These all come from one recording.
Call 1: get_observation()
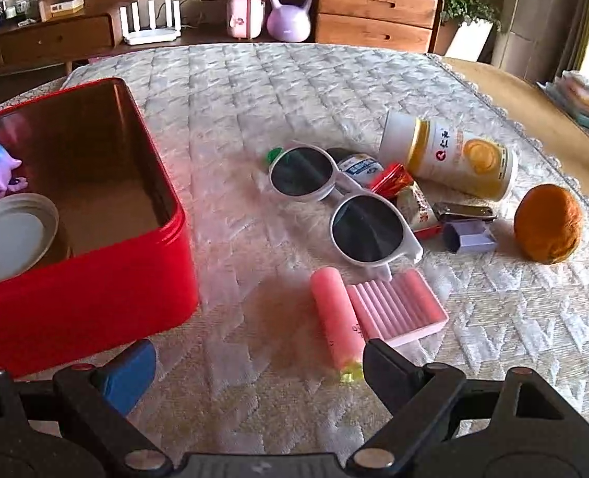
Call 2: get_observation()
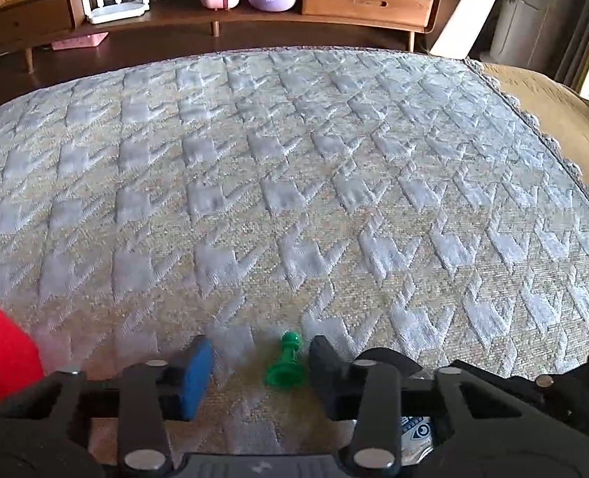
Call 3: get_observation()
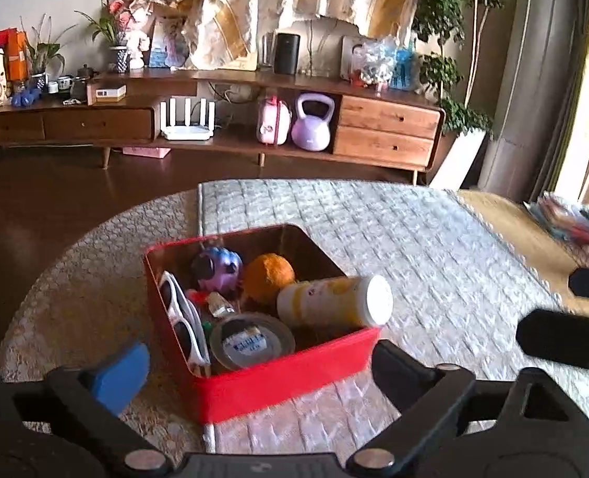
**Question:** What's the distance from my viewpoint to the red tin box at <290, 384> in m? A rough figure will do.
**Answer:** 0.31

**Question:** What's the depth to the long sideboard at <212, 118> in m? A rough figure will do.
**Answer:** 1.80

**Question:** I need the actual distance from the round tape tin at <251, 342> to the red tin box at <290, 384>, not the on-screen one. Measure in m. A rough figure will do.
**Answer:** 0.05

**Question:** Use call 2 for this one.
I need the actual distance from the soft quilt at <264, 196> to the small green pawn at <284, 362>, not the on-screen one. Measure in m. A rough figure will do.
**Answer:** 0.10

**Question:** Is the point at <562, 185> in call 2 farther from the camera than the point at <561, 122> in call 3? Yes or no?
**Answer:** no

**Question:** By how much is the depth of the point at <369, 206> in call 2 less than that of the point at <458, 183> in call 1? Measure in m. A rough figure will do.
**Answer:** 0.04

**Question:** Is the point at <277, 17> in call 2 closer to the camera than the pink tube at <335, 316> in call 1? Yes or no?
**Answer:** no

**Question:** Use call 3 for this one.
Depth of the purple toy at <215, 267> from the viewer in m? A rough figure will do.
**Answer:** 0.39

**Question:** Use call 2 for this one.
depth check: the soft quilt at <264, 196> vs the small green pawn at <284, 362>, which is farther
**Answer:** soft quilt

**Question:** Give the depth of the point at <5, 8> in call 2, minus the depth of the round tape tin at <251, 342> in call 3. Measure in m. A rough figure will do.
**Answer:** 0.64

